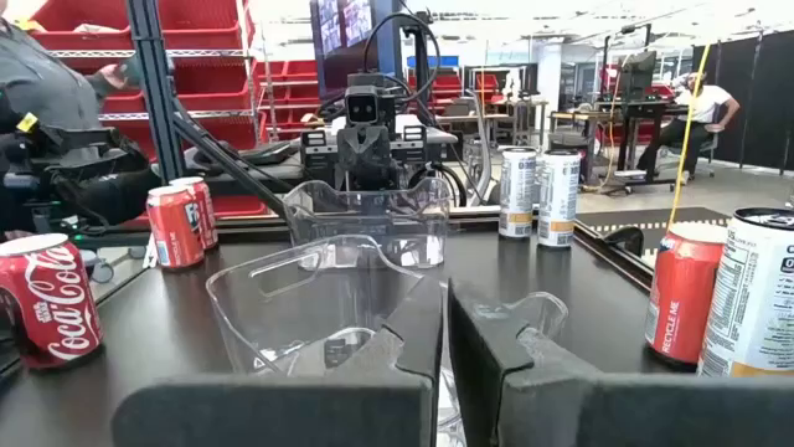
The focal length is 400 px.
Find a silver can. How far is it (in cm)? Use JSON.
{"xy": [519, 157], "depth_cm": 68.0}
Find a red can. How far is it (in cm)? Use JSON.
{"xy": [47, 306], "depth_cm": 37.8}
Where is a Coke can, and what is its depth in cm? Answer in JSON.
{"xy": [171, 206], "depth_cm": 60.7}
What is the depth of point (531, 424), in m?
0.05
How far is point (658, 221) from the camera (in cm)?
293.7
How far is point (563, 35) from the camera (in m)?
4.22
